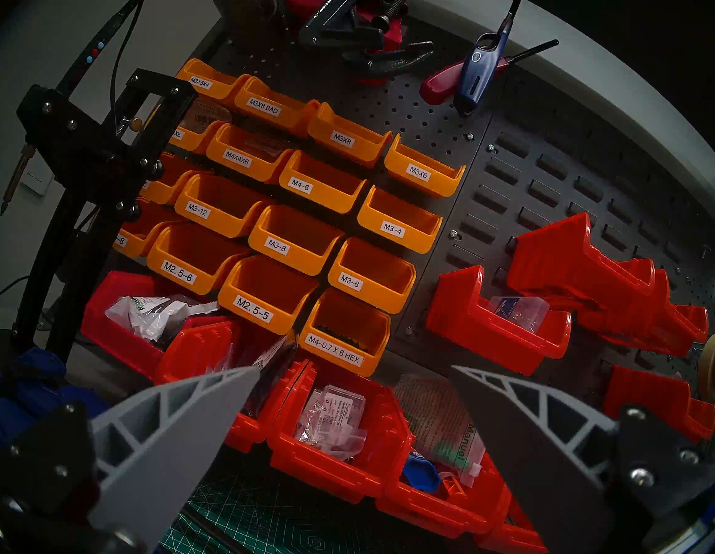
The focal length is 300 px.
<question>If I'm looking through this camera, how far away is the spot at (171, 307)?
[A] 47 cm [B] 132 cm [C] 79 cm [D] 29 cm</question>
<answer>D</answer>
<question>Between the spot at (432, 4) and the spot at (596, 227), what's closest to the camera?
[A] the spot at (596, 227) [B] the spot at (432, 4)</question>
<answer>A</answer>
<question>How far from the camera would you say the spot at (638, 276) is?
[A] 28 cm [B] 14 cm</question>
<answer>A</answer>
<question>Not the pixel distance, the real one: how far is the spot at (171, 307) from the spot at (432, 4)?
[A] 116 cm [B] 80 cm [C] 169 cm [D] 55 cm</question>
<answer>B</answer>
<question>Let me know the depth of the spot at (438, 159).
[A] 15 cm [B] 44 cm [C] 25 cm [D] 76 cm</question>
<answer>B</answer>
